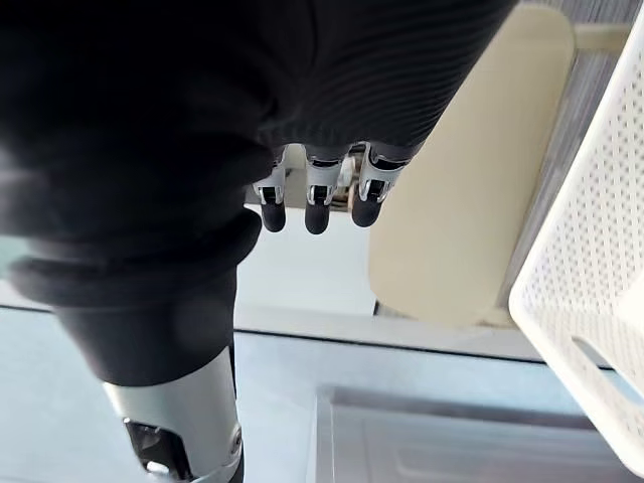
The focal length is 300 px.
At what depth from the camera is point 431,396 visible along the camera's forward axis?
0.554m

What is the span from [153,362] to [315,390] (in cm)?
62.6

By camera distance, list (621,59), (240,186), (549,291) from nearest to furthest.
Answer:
(240,186) → (621,59) → (549,291)

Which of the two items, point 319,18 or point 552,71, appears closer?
point 319,18

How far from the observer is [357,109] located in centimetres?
7.3

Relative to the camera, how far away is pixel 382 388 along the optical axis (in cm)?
57.4

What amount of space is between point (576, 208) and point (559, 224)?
2.2cm

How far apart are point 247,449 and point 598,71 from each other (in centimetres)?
91.1

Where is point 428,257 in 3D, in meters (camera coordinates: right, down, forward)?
(0.162, 0.005, 0.431)

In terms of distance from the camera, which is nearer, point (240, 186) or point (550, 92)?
point (240, 186)

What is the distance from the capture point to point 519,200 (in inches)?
15.14

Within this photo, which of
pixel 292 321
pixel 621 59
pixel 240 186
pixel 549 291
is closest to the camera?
pixel 240 186

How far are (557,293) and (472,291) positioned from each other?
93mm

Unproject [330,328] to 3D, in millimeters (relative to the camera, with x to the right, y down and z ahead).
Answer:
(31, 140, 565)

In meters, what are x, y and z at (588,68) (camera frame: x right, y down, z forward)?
(0.284, -0.191, 0.308)

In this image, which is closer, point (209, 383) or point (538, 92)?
point (209, 383)

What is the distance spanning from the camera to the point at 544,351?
32.0cm

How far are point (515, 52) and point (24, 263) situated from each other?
17.48 inches

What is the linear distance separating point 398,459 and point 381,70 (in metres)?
0.530

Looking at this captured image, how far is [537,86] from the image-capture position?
0.337m

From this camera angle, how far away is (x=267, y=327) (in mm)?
570

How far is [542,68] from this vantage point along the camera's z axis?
0.328 m

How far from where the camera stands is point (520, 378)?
58.2cm
